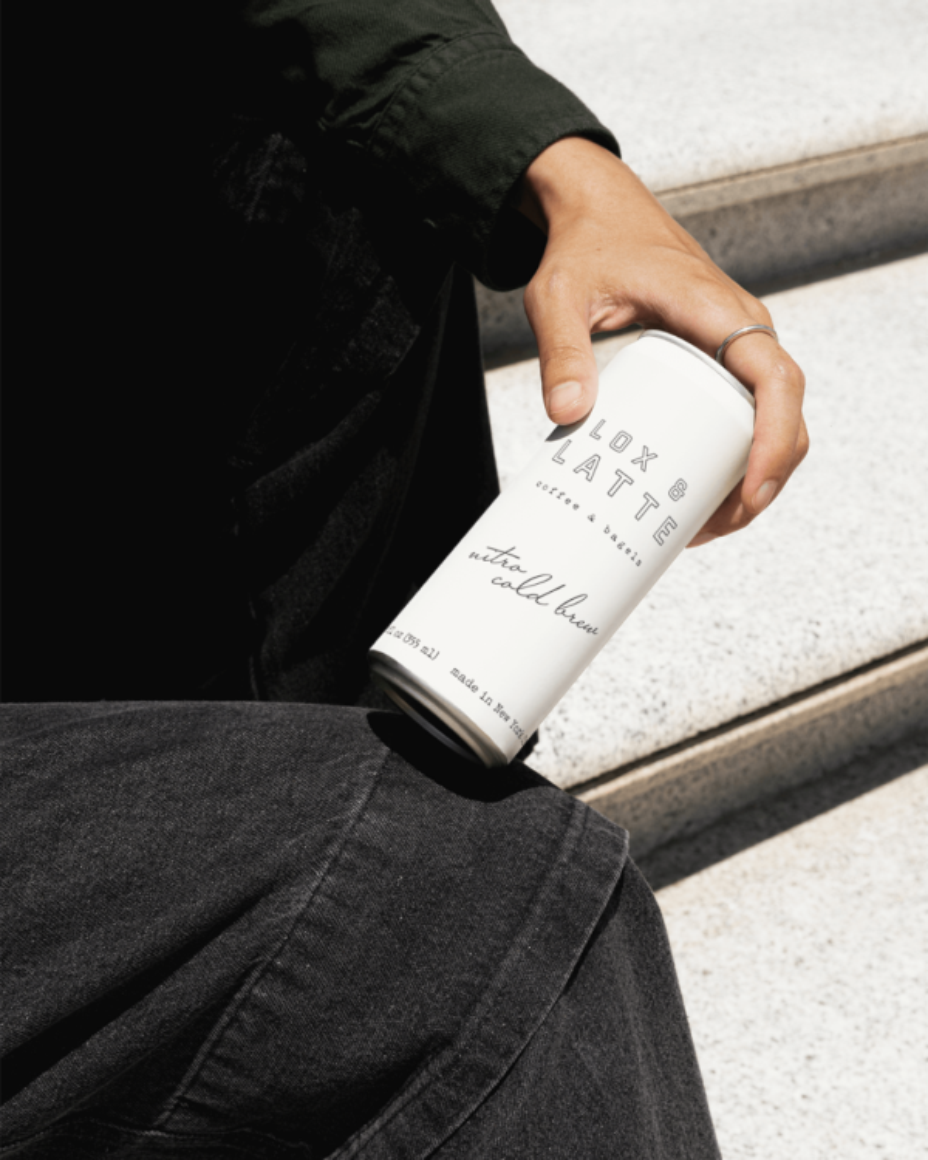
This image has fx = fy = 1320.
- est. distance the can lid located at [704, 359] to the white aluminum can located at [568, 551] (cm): 8.0
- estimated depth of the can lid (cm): 43.4
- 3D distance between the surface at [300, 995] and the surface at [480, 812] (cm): 8.3
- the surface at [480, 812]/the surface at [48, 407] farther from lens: surface at [48, 407]
